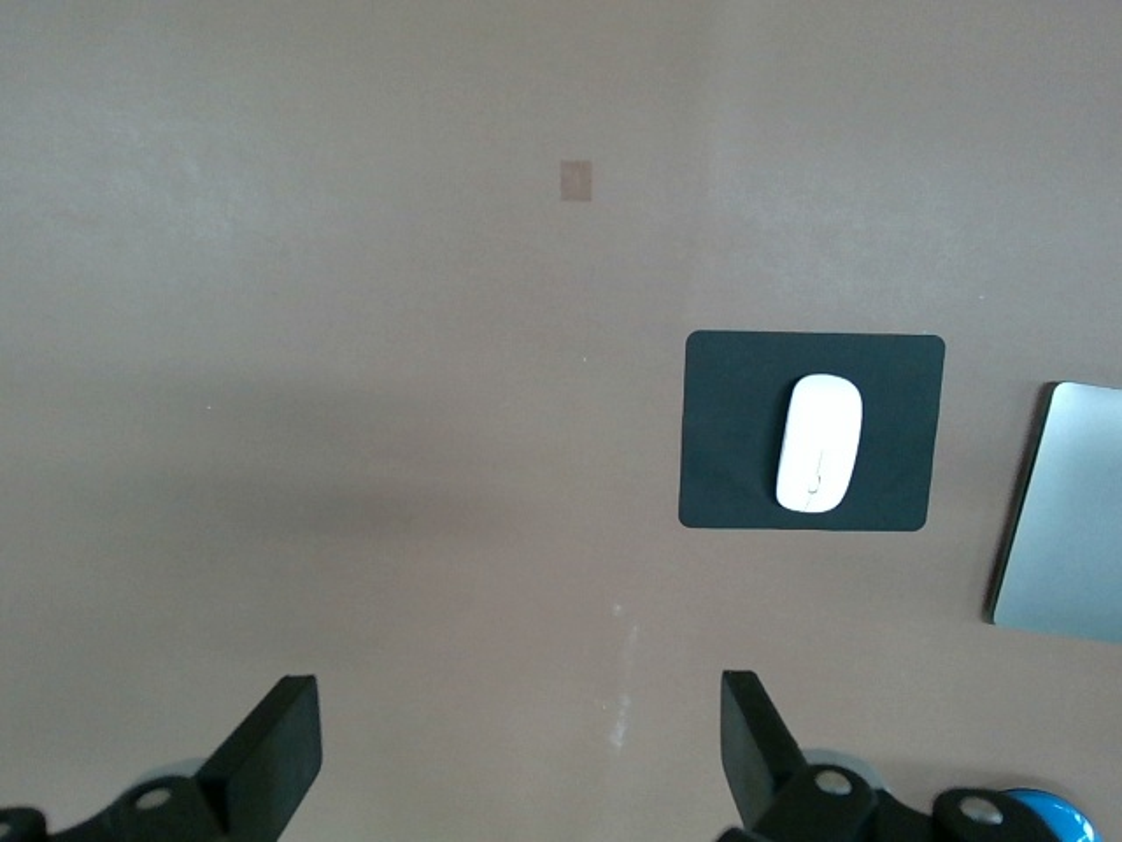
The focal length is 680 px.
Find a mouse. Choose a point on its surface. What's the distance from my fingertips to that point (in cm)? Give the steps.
Where the fingertips would meet: pixel (523, 685), depth ≈ 16.4 cm
Mouse: pixel (824, 413), depth ≈ 53.2 cm
Forward = object depth − fingertip depth = 53.2 − 16.4 = 36.8 cm
Right of the fingertips ≈ 21.3 cm
Down from the fingertips ≈ -7.4 cm
Total distance = √(forward² + right² + down²) = √(36.8² + 21.3² + (-7.4)²) = 43.2 cm
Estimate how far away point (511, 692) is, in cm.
59.6
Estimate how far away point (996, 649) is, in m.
0.584
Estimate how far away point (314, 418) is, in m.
0.556
